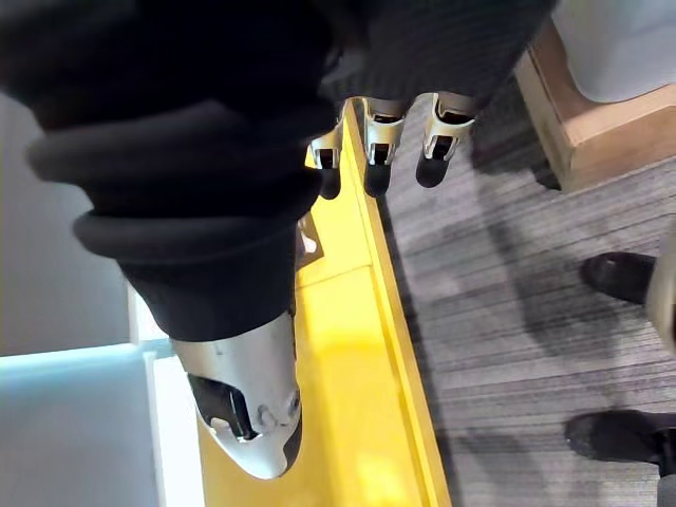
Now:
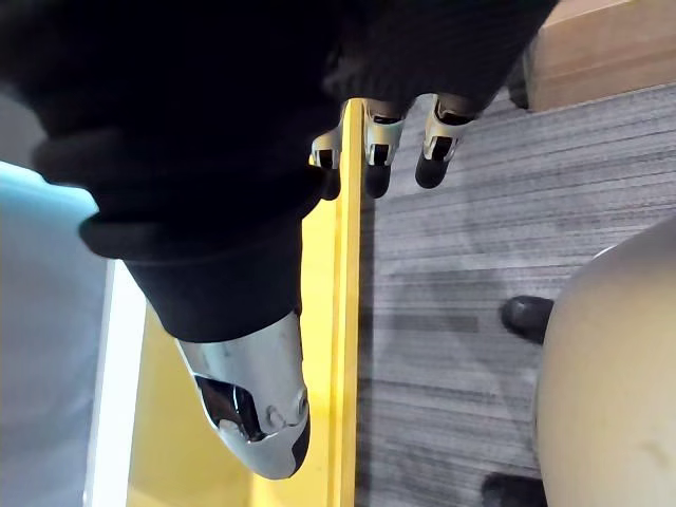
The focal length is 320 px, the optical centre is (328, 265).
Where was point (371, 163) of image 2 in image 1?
on the gripper
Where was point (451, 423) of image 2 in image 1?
out of view
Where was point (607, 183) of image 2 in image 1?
out of view
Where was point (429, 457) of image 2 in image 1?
out of view
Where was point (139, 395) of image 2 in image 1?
out of view
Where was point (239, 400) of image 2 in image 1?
on the gripper
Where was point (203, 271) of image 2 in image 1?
on the gripper
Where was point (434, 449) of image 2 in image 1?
out of view
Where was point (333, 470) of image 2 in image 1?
out of view
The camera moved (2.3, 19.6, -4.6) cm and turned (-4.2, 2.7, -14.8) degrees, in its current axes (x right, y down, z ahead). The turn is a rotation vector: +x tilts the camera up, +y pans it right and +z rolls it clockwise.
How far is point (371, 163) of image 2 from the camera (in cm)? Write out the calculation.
Same point in image 1: it moves with the camera, so can't triangulate
Depth ≈ 16.3 cm
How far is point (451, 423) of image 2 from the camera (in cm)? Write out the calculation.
Same point in image 1: out of view, so can't triangulate
Depth ≈ 56.3 cm
